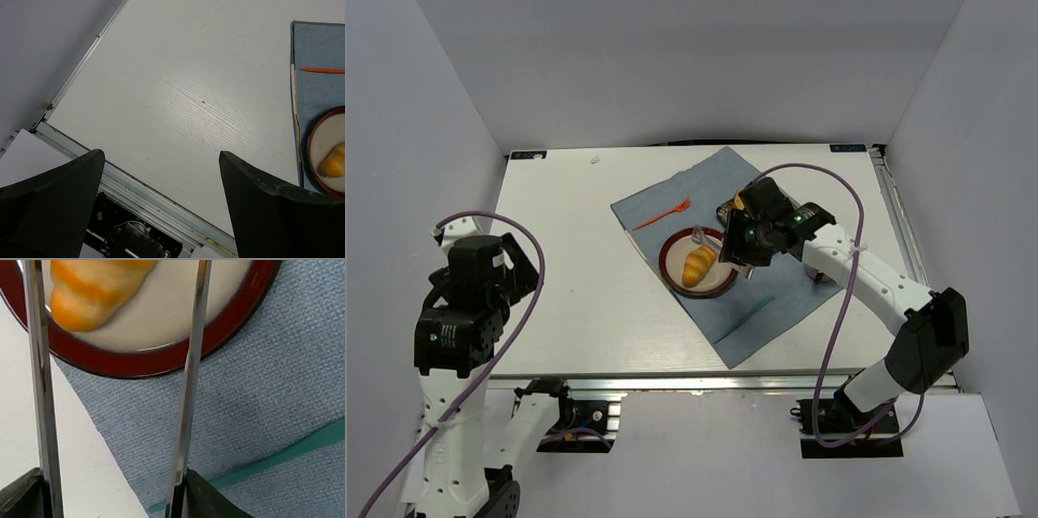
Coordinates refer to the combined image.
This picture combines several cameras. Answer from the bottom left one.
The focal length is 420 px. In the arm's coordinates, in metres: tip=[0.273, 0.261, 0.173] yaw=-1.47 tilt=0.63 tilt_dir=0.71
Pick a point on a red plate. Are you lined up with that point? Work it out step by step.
Red plate: pixel (141, 364)
Spot straight below the gripper: (212, 377)
Offset right in the image ≈ -0.047 m
Offset up in the image ≈ 0.008 m
Image right, in the arm's axes = (cos(yaw), sin(yaw)) = (cos(-1.47), sin(-1.47)) = (0.101, -0.995)
Image up, in the arm's axes = (-sin(yaw), cos(yaw)) = (0.995, 0.101)
Move = offset right × image right + offset up × image up = -0.047 × (0.101, -0.995) + 0.008 × (0.995, 0.101) = (0.003, 0.048) m
New position = tip + move = (0.273, 0.261) + (0.003, 0.048) = (0.276, 0.309) m
Length of the move = √(0.003² + 0.048²) = 0.048 m
Lined up (within 0.02 m)? 0.048 ≥ 0.02, so no
